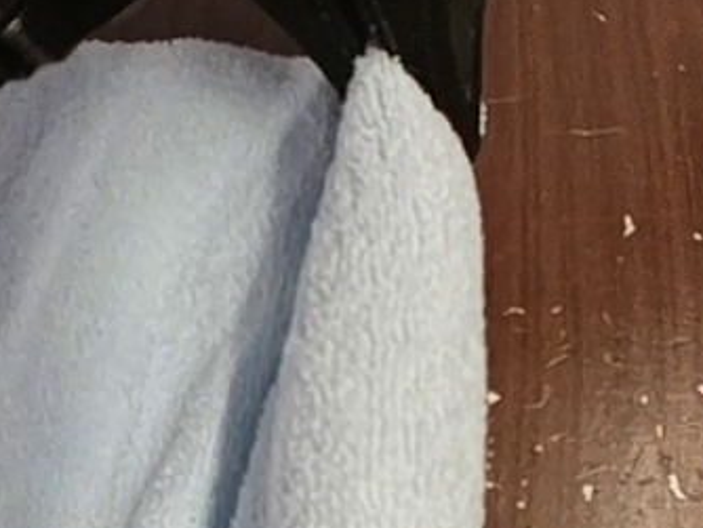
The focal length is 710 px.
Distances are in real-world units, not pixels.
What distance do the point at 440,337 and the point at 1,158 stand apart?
12.2 centimetres

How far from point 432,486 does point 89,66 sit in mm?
144

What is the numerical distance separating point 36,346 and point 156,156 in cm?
5.3

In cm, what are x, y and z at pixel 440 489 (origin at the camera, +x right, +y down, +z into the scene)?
(1.4, 3.4, 10.5)

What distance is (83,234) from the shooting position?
153 millimetres

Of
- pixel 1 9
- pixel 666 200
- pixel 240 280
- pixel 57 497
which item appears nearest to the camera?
pixel 1 9

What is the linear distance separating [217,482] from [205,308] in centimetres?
3.7

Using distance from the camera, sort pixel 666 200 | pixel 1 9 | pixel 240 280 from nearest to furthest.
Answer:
pixel 1 9, pixel 240 280, pixel 666 200

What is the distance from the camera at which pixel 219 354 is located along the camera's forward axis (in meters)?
0.135

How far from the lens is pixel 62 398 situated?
0.132 meters

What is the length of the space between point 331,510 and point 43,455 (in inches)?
2.51

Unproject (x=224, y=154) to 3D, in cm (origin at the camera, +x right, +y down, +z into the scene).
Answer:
(-3.0, -2.6, 16.4)

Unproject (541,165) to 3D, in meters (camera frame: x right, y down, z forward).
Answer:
(0.051, -0.027, 0.184)

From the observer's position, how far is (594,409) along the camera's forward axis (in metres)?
0.147

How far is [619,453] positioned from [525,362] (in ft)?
0.095

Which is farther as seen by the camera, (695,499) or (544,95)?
(544,95)

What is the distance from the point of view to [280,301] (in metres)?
0.141

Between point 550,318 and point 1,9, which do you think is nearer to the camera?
point 1,9

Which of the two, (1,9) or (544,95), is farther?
(544,95)

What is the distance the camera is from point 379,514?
98 millimetres

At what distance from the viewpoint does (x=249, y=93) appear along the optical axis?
173 millimetres

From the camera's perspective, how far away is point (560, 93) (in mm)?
201

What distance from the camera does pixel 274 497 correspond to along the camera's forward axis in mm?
103
